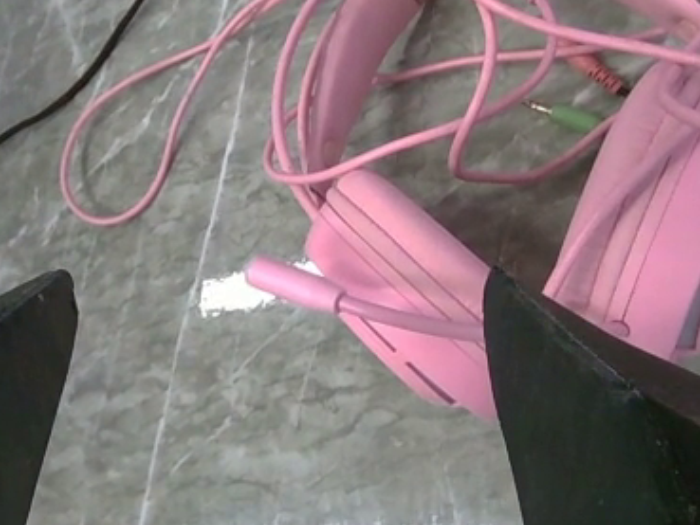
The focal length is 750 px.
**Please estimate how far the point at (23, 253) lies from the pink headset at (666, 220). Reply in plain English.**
Measured in 3D, the distance from the point at (23, 253) to the pink headset at (666, 220) is 0.362 m.

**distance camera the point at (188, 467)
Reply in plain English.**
Seen from the camera, the point at (188, 467) lies at a depth of 0.382 m.

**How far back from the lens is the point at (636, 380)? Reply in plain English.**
The image puts the point at (636, 380) at a depth of 0.093 m.

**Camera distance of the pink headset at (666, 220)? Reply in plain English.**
The z-distance from the camera to the pink headset at (666, 220) is 0.215 m.

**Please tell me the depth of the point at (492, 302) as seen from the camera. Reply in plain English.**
Looking through the camera, the point at (492, 302) is about 0.147 m away.

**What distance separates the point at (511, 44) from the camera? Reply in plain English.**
Looking through the camera, the point at (511, 44) is about 0.331 m away.

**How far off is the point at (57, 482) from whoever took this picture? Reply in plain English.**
The distance between the lens and the point at (57, 482) is 0.416 m.

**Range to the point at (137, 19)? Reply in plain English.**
Measured from the camera, the point at (137, 19) is 0.415 m away.

